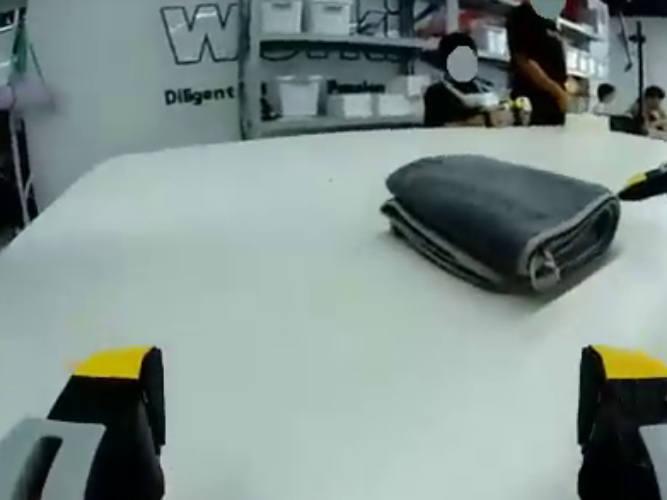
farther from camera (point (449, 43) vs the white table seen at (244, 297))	point (449, 43)
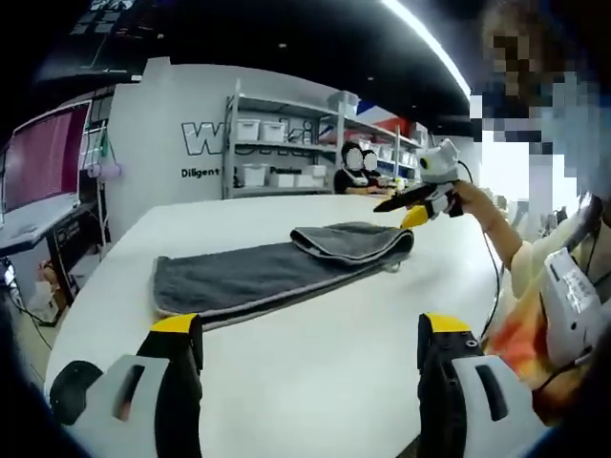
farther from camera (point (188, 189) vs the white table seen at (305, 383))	point (188, 189)
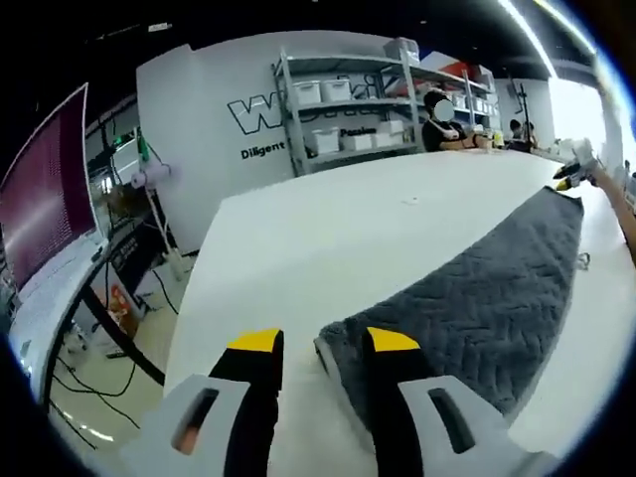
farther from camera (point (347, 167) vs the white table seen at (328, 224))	point (347, 167)
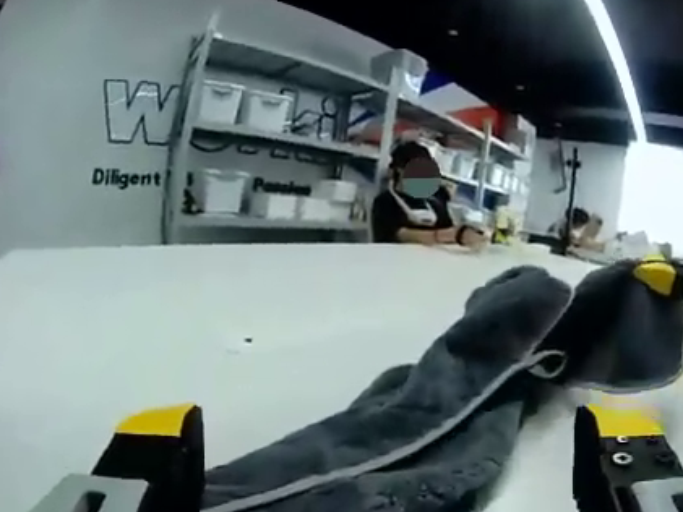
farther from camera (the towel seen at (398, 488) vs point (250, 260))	point (250, 260)
